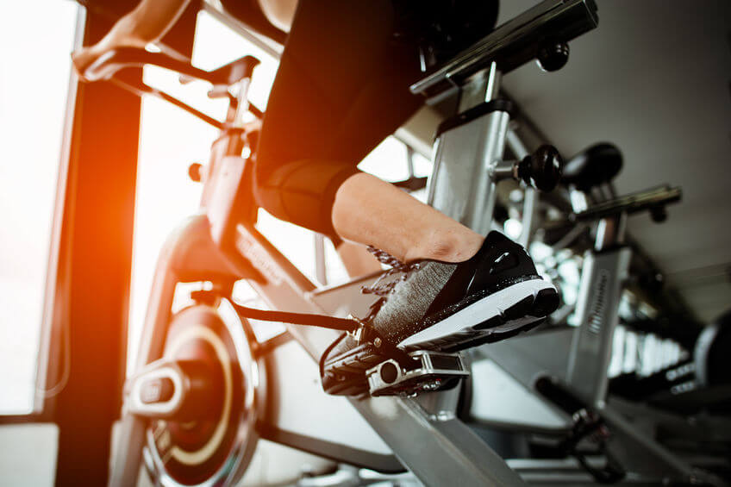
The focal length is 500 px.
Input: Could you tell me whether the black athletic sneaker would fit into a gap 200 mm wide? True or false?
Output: True.
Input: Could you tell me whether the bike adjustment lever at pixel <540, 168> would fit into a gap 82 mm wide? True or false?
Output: True.
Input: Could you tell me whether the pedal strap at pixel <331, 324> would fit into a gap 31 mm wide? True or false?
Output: True.
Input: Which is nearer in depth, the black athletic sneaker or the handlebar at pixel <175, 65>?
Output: The black athletic sneaker.
